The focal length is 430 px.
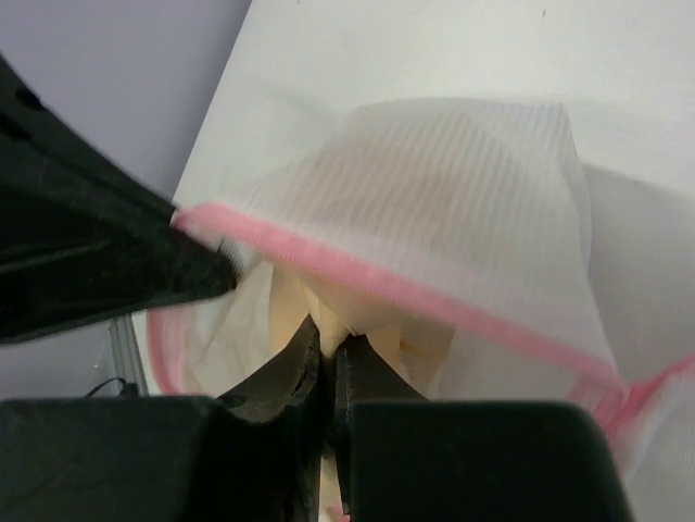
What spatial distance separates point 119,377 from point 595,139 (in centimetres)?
67.4

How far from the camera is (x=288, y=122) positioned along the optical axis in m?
0.414

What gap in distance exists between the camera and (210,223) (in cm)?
12.5

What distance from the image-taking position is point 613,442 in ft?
0.519

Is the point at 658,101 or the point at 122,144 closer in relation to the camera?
the point at 658,101

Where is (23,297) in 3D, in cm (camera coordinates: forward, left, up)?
(12.9, 9.9, -1.0)

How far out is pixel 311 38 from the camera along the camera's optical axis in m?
0.417

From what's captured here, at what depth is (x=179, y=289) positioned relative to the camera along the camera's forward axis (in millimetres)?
130

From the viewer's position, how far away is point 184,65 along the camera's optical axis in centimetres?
58.3

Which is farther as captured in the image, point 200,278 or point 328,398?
point 200,278

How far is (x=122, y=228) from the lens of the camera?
0.394 ft

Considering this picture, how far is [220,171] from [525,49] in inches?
15.19

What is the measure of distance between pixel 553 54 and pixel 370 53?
6.33 inches

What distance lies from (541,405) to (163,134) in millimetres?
677

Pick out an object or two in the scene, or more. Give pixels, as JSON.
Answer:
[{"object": "laundry bag", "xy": [456, 185]}, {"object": "bra", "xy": [295, 310]}]

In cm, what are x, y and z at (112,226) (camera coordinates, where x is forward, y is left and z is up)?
(12.0, 6.7, 1.0)

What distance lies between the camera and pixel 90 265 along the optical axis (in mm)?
127

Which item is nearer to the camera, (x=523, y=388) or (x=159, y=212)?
(x=159, y=212)
